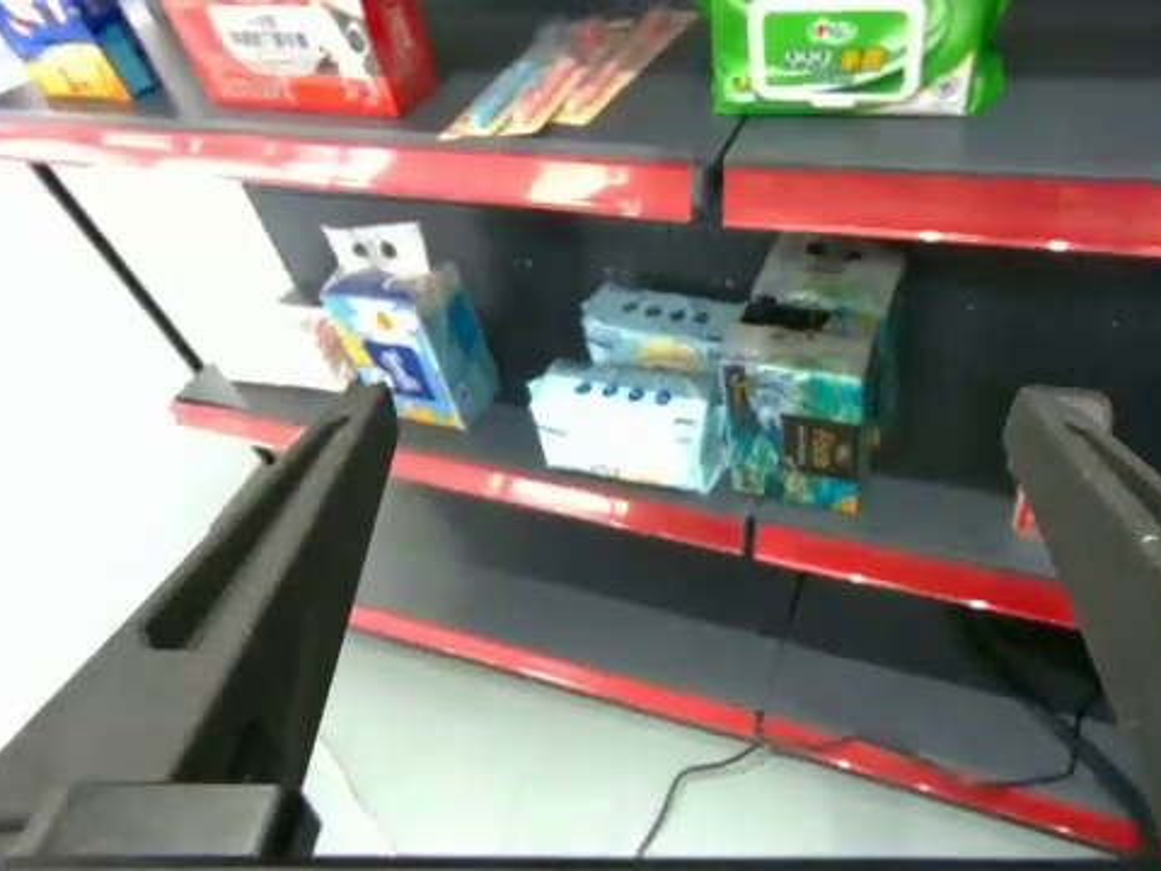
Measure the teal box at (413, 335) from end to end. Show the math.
Real span ≈ 21.6 cm
Opposite edges: (383, 275), (459, 426)
Span in the image = √((459 - 383)² + (426 - 275)²) = 169 px
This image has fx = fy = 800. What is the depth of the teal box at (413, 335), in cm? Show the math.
Distance = focal length × real span / span in the image = 800 × 21.6 / 169 = 102.2 cm
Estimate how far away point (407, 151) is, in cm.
66.0
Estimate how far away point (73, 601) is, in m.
1.83
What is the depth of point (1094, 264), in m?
0.79
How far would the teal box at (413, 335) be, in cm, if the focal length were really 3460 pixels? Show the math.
Distance = focal length × real span / span in the image = 3460 × 21.6 / 169 = 442.2 cm
